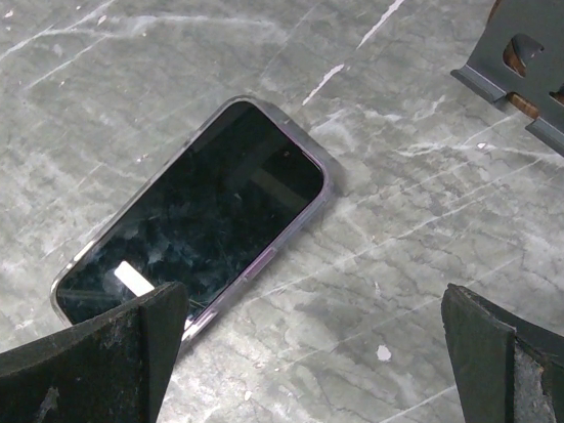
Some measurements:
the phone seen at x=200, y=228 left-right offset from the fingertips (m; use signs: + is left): 0.059
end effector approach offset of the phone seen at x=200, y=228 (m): 0.064
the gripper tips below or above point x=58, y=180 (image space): below
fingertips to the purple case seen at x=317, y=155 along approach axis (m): 0.099
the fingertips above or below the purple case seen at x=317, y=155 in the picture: below
